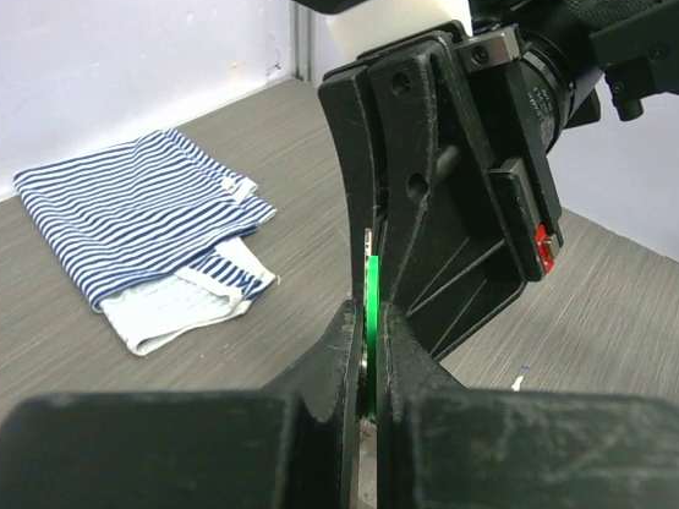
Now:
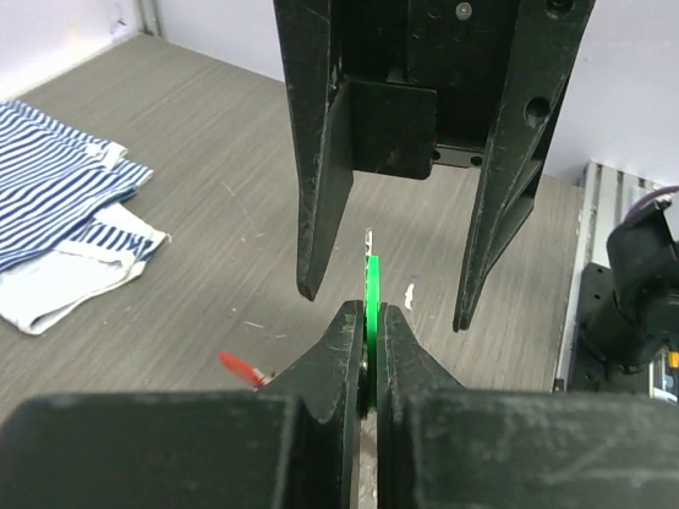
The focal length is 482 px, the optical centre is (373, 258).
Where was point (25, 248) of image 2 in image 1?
[149, 269]
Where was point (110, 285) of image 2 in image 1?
[215, 319]
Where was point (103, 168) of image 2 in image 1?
[232, 201]
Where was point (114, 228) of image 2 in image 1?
[230, 262]
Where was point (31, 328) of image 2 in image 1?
[137, 349]
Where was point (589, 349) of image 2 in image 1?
out of view
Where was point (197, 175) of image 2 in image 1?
[317, 220]
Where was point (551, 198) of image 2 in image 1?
out of view
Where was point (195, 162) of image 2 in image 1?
[317, 206]
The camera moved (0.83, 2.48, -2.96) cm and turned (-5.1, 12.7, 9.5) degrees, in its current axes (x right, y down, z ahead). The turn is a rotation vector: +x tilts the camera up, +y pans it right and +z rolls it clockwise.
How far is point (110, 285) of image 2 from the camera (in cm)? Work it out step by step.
In image 1: (215, 319)
Lens distortion: small
With the camera's turn undone = (215, 319) rotated by (5.1, -12.7, -9.5) degrees = (98, 317)
Parallax in y = 317 - 285 = 32 px
Pixels from centre = 317 - 258 = 59 px
Depth = (focal length * move down - pixels from centre * move ahead) / parallax = (482 * 2.48 - 59 * (-2.96)) / 32 = (1195.36 - (-174.64)) / 32 = 1370 / 32 = 42.8 cm
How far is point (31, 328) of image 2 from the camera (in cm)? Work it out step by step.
In image 1: (137, 349)
Lens distortion: small
With the camera's turn undone = (137, 349) rotated by (5.1, -12.7, -9.5) degrees = (11, 367)
Parallax in y = 367 - 328 = 39 px
Pixels from centre = 367 - 258 = 109 px
Depth = (focal length * move down - pixels from centre * move ahead) / parallax = (482 * 2.48 - 109 * (-2.96)) / 39 = (1195.36 - (-322.64)) / 39 = 1518 / 39 = 38.9 cm
